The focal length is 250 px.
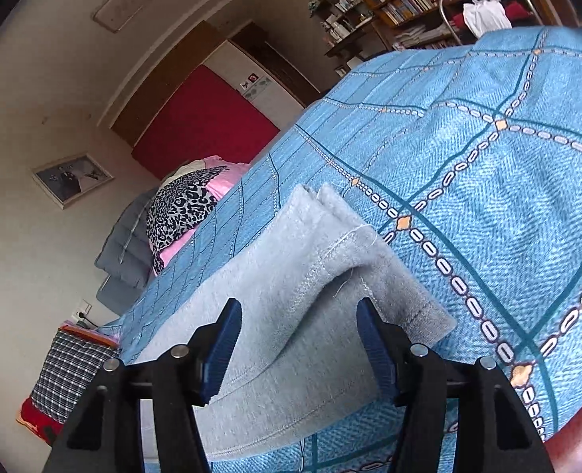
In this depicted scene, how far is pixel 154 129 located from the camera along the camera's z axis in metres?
3.205

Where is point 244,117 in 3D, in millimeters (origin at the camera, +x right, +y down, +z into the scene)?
(-701, -1763, 3303)

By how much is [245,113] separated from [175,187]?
90.92 inches

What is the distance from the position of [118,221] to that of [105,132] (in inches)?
101.51

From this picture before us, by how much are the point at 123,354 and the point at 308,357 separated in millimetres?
994

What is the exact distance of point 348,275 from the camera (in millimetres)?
154

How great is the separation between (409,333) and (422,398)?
0.184ft

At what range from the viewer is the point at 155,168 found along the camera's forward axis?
3446mm

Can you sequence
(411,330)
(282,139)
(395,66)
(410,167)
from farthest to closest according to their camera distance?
1. (282,139)
2. (395,66)
3. (410,167)
4. (411,330)

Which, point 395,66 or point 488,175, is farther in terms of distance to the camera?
point 395,66

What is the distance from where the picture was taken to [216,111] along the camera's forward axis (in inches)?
126.41

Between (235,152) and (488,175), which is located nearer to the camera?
(488,175)

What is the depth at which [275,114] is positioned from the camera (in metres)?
3.639

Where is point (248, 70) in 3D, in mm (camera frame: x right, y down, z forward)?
(-712, -2710, 3297)

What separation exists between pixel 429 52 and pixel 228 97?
3.480 m

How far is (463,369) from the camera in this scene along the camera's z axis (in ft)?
0.201

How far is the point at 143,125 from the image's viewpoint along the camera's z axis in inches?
129.39

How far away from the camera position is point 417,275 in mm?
136

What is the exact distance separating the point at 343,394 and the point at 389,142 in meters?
0.264

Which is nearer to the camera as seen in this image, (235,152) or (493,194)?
(493,194)

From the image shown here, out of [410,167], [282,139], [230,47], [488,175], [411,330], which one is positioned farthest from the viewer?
[230,47]

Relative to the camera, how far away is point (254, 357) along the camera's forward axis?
18.1 cm

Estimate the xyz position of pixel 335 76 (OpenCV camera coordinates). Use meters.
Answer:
(0.761, -2.782, 3.575)
